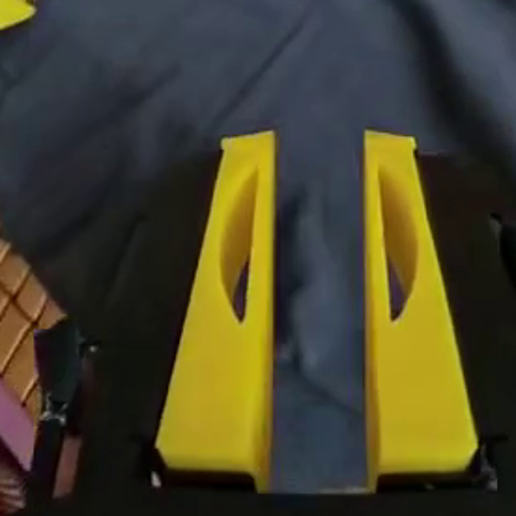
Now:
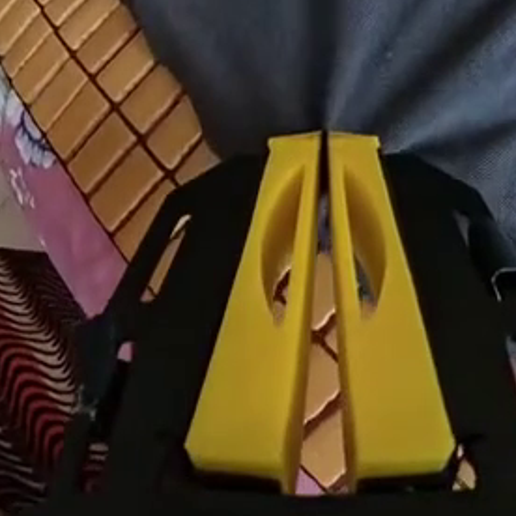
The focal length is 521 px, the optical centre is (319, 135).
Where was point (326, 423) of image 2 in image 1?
hidden
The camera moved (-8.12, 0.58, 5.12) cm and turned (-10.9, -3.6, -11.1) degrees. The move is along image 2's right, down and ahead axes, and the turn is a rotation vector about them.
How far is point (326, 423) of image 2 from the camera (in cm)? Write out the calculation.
Match in image 1: hidden, so can't triangulate
Estimated depth ≈ 15.6 cm
